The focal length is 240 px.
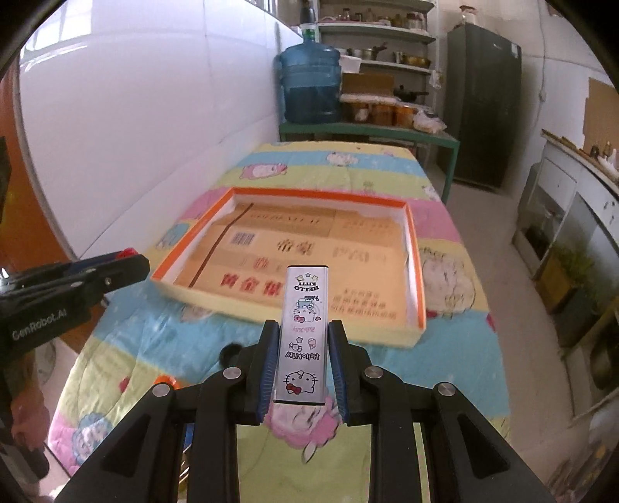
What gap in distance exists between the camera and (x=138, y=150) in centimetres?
28.5

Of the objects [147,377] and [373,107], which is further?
[373,107]

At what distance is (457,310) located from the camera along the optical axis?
228mm

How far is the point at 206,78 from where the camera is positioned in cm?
39.3

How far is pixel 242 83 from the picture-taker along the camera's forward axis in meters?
0.553

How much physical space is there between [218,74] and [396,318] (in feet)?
2.131

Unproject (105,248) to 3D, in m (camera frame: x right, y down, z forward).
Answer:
(-0.291, -0.024, 0.256)

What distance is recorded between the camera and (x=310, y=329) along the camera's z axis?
4.61 inches

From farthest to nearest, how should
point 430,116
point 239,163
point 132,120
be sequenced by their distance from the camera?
point 430,116 > point 239,163 > point 132,120

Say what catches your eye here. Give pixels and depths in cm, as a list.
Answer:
- long white Hello Kitty case (304, 310): 12.5 cm

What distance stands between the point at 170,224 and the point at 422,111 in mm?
1082

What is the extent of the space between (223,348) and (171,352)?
0.213 ft

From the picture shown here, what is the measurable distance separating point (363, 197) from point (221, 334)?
27.9 cm

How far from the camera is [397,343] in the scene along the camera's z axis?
202 millimetres

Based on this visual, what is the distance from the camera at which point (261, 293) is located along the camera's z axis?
0.261 m

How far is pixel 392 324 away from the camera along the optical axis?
8.81 inches

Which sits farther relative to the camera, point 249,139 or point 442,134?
point 442,134

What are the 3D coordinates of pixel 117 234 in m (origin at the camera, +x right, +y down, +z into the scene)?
(-0.284, -0.046, 0.276)
